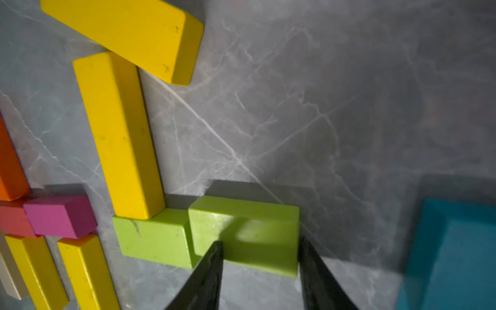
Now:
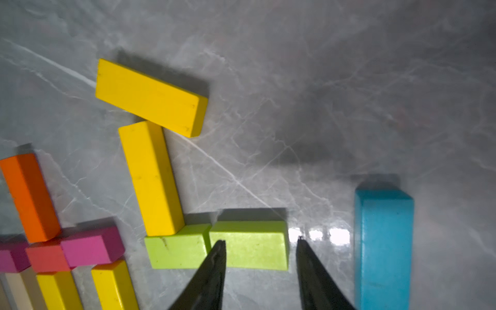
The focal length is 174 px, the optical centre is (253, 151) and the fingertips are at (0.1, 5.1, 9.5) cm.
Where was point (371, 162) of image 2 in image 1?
[466, 156]
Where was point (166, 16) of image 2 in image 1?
out of view
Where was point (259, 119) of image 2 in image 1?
[281, 66]
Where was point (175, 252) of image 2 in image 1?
[149, 241]
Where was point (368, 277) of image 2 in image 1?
out of view
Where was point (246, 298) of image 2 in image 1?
[237, 307]
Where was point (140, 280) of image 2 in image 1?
[115, 261]
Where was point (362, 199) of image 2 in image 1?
[443, 219]
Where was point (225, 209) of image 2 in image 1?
[218, 197]
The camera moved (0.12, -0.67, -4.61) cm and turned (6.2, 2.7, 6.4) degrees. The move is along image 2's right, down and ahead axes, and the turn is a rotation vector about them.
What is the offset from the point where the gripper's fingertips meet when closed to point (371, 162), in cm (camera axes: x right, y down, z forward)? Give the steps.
Match in image 1: (466, 156)
Lens distortion: small
Corrected for the turn = (466, 156) rotated by (-6.2, -2.7, -6.4) degrees = (447, 152)
Parallax in x = 447 − 371 = 76 px
Pixels from centre = 447 − 253 = 194 px
Depth = (focal length × move right − pixels from centre × move ahead) ÷ parallax = (174 × 0.12 − 194 × (-4.61)) ÷ 76 = (20.88 − (-894.34)) ÷ 76 = 915.22 ÷ 76 = 12.0 cm
Right of the camera = (x − centre x) × depth ÷ focal length = (371 − 253) × 12.0 ÷ 174 = 8.1 cm
Down from the camera = (y − centre y) × depth ÷ focal length = (162 − 151) × 12.0 ÷ 174 = 0.8 cm
From the fingertips = (right, down, depth) − fingertips = (8.1, 0.8, 12.0) − (0.1, 5.1, 9.5) = (8.0, -4.3, 2.5) cm
Is that point where the fingertips would close? no
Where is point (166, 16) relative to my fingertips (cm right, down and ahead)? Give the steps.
Match in image 1: out of view, so can't triangulate
Estimated depth ≈ 13.6 cm
Right of the camera ≈ -6.8 cm
Down from the camera ≈ -9.9 cm
From the fingertips = (right, down, depth) − fingertips = (-6.8, -9.9, 13.6) − (0.1, 5.1, 9.5) = (-6.9, -15.0, 4.1) cm
Is that point where the fingertips would close? no
